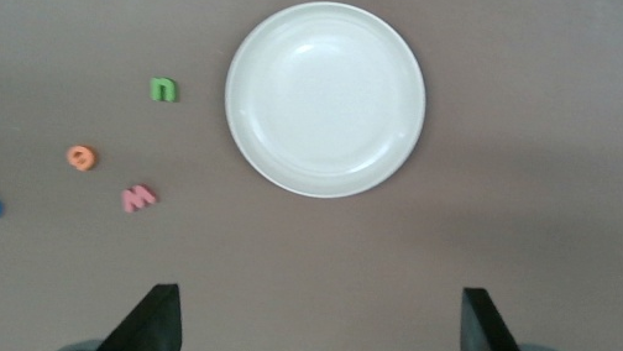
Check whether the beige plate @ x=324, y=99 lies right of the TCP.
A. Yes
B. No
B.
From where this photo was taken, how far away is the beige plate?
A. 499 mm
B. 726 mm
A.
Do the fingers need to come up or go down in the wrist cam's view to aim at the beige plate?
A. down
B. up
B.
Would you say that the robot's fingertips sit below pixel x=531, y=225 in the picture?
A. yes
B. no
A.
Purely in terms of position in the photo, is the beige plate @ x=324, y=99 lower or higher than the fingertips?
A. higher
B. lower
A.
